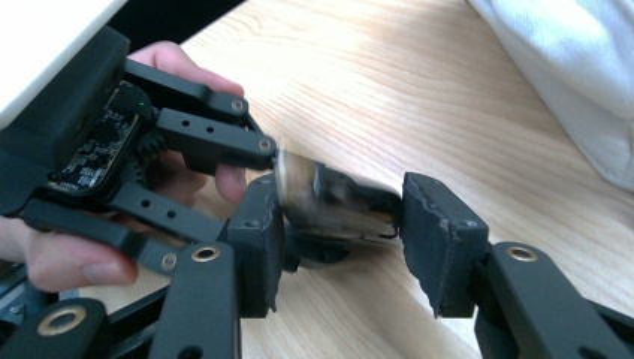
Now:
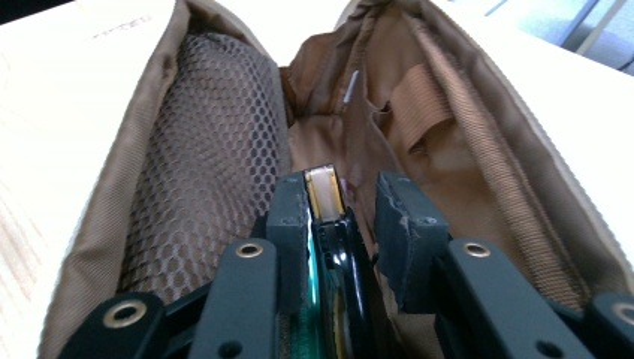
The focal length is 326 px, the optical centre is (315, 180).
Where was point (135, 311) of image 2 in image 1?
on the gripper
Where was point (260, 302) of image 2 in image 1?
on the gripper
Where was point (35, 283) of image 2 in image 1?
[327, 99]
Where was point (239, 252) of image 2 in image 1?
on the gripper
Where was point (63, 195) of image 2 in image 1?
[323, 61]
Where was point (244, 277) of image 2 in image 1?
on the gripper
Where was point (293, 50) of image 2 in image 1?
out of view
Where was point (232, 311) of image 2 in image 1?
on the gripper
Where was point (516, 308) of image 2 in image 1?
on the gripper
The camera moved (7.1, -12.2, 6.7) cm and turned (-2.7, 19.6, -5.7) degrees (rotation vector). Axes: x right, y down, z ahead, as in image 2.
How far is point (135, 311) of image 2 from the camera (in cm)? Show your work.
Match in image 1: it moves with the camera, so can't triangulate
Depth ~ 5.8 cm
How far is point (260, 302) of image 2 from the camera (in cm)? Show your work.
Match in image 1: it moves with the camera, so can't triangulate
Depth ~ 5.6 cm
